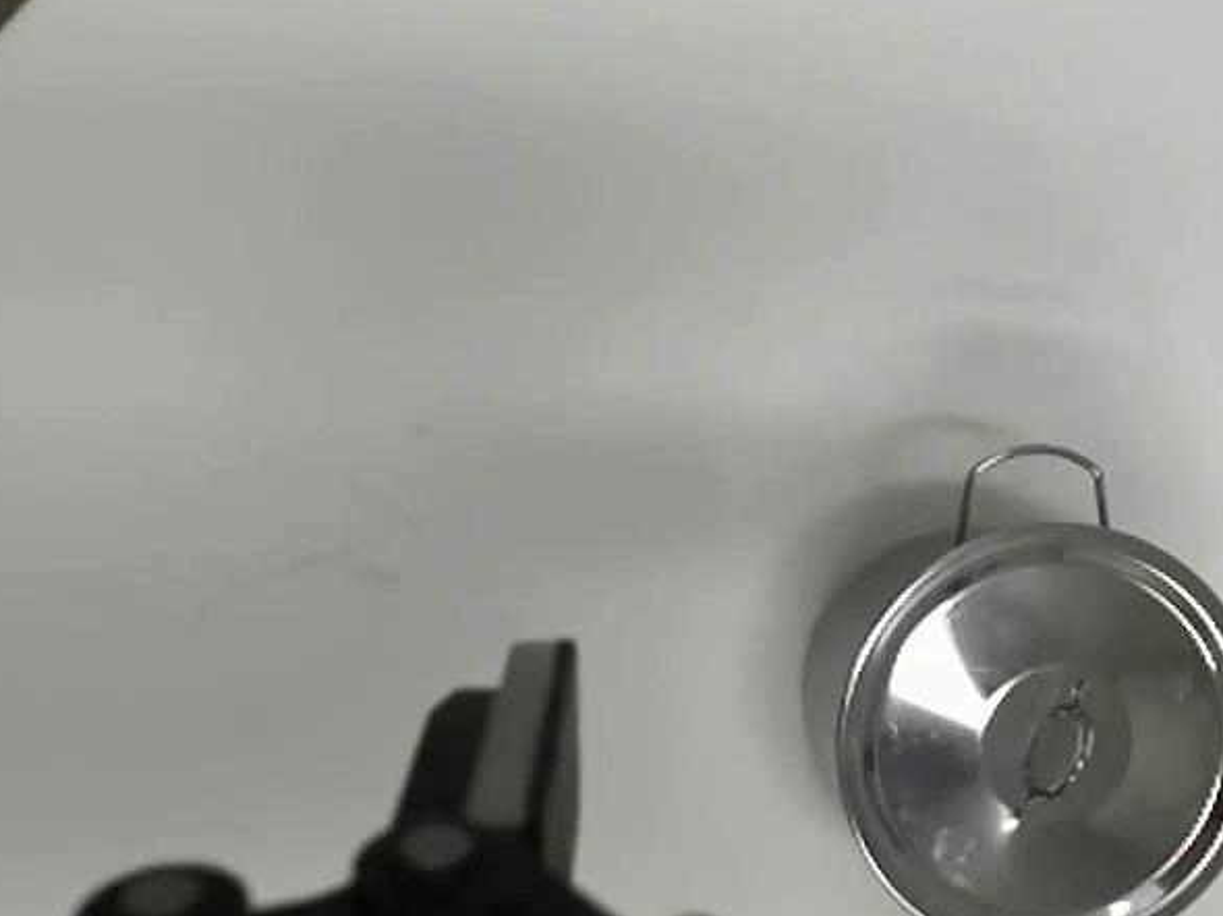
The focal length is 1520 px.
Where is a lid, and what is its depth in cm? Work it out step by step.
Position in the image: (1054, 691)
Opposite edges: (898, 895), (1207, 586)
Size in the image = sqrt((1207 - 898)^2 + (895 - 586)^2) = 437 px
True size ≈ 10.0 cm
Depth = focal length * true size / size in the image = 1520 * 10.0 / 437 = 34.8 cm
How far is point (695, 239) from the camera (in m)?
0.40
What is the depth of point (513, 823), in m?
0.12
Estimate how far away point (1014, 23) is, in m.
0.41
